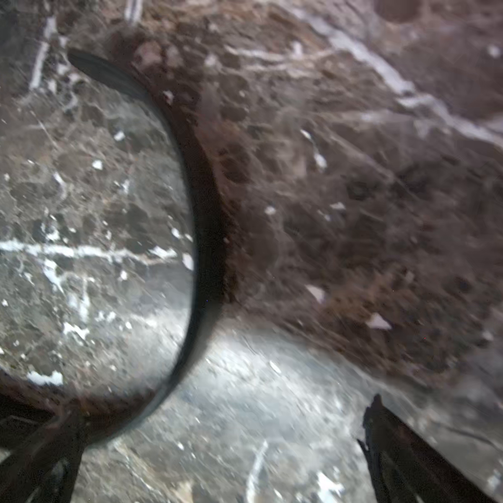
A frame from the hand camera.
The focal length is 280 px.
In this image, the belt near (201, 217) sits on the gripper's left.
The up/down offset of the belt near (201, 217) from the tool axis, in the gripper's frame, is 4.5 cm up.
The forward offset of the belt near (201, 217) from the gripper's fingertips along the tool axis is 6.1 cm.
